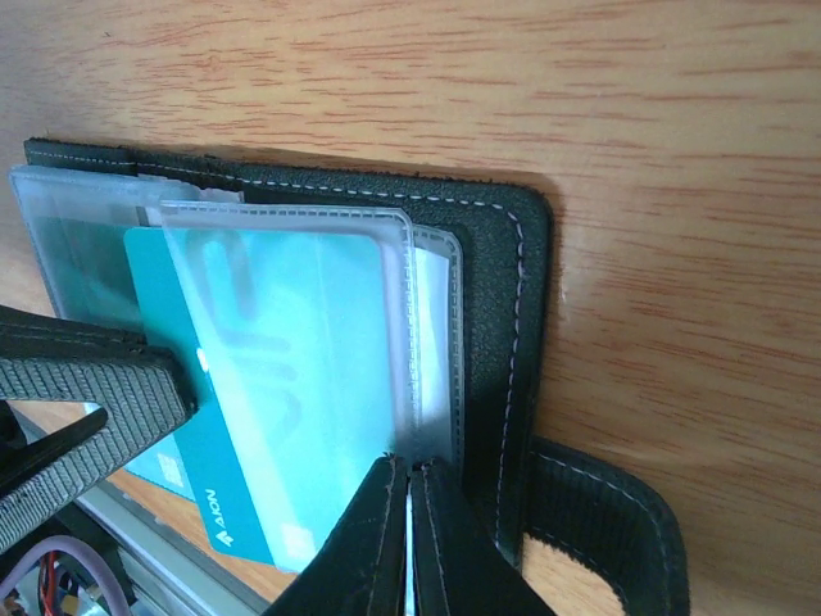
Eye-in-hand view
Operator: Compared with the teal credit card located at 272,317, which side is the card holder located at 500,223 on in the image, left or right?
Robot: Right.
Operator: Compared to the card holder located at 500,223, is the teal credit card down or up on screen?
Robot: Down.
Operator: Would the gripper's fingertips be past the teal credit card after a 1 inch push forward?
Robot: Yep.
